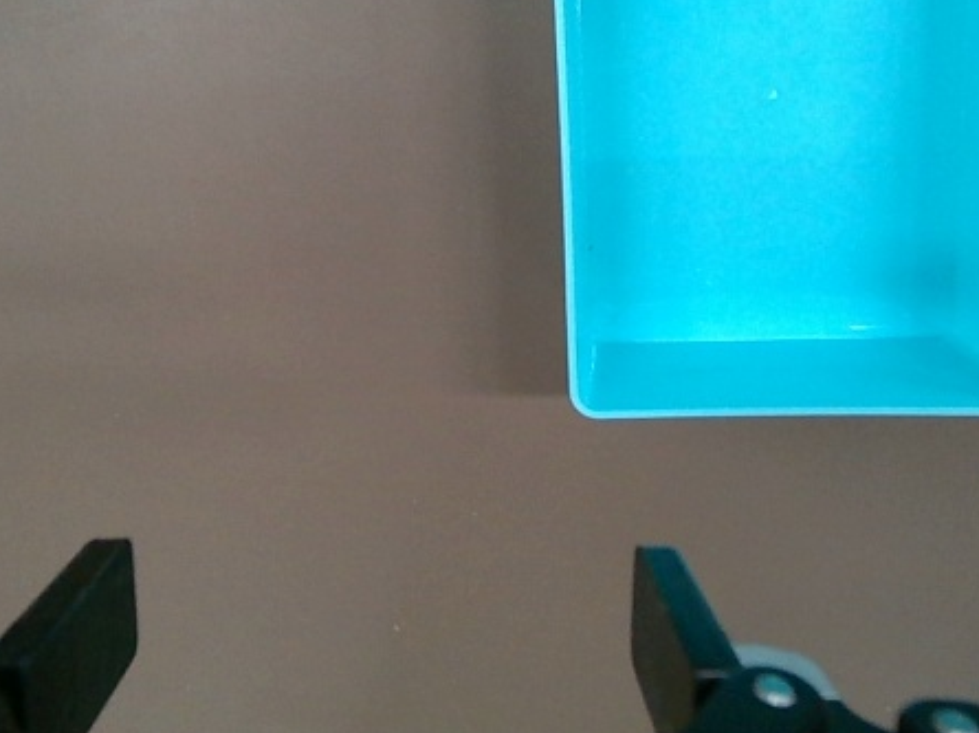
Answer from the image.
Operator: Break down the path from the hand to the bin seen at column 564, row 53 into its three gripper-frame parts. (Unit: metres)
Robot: Right 0.071 m, then up 0.128 m, then forward 0.270 m.
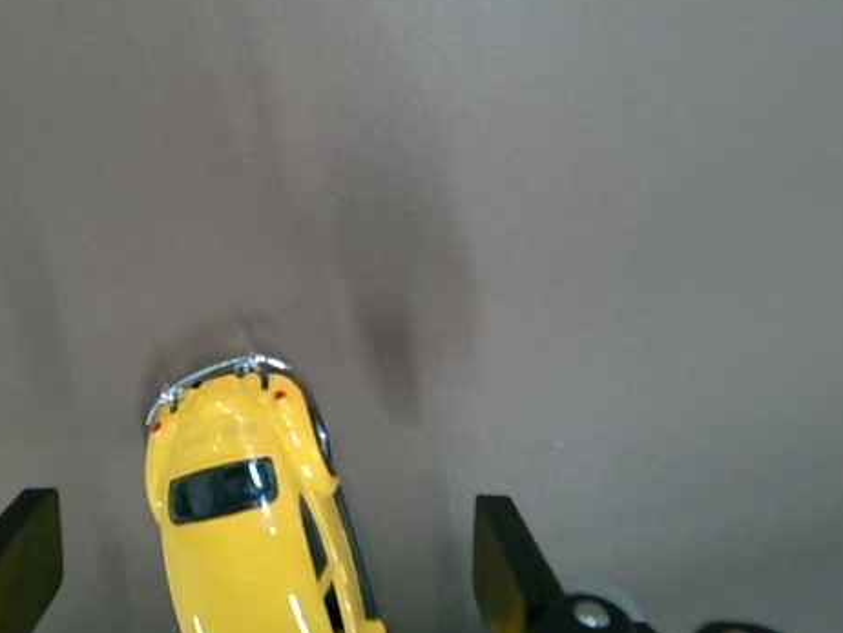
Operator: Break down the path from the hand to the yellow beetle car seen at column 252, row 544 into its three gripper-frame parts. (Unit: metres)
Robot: Left 0.005 m, then down 0.008 m, then back 0.001 m.
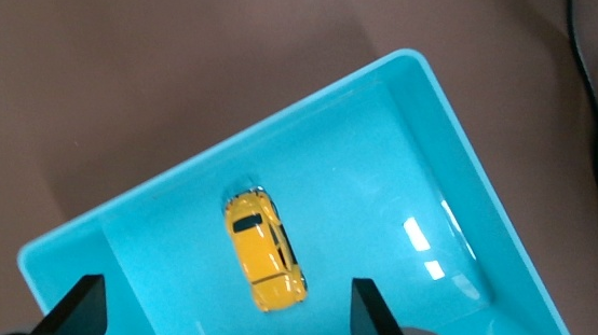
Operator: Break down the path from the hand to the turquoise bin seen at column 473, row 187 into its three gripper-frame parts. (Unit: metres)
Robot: Right 0.154 m, then up 0.011 m, then forward 0.113 m.
